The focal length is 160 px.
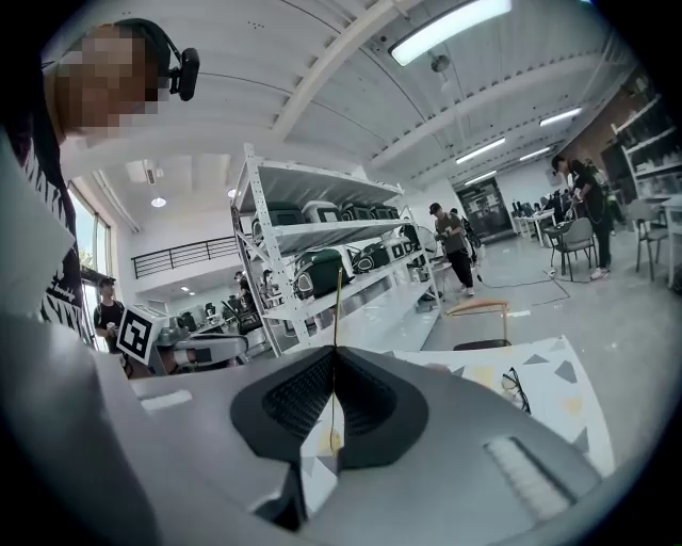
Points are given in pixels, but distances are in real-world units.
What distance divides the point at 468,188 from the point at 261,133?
5.65 meters

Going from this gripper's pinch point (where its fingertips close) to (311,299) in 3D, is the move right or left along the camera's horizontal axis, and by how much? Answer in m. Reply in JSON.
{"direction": "left", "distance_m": 0.133}

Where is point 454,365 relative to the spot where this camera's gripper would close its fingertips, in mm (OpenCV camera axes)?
(361, 244, 279)

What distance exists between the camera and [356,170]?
2.48 meters

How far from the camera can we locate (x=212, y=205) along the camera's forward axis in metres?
5.18

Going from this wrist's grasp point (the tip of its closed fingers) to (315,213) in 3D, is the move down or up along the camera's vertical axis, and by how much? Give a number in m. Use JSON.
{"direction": "up", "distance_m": 0.430}

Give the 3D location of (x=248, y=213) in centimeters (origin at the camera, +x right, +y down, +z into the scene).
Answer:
(-75.9, -46.2, 121.8)

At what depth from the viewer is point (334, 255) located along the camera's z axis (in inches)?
40.30

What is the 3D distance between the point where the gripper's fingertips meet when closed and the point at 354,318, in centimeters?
149.4

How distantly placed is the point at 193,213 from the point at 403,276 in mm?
7547

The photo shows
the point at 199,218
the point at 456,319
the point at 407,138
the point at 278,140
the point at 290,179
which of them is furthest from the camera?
the point at 199,218

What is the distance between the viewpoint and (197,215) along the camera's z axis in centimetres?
500.8

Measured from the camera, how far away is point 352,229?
131.6cm

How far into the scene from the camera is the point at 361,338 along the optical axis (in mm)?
1067

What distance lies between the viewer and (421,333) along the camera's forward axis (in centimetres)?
156.7

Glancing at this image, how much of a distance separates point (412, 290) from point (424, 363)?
1458 millimetres

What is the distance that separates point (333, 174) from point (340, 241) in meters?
0.74

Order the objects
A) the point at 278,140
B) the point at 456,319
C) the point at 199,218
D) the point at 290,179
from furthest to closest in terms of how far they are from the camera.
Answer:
the point at 199,218 > the point at 456,319 > the point at 278,140 > the point at 290,179

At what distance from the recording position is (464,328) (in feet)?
5.04

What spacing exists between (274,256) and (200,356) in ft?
1.89

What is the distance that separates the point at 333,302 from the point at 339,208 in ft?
2.78

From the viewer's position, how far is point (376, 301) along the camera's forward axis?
186.3 centimetres

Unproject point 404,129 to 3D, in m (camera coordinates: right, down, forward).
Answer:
(1.055, -2.233, 1.998)

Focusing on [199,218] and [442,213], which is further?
[199,218]

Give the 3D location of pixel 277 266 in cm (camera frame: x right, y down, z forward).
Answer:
(-27.7, -1.1, 70.2)

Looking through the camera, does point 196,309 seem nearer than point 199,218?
Yes

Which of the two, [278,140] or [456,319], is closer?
[278,140]
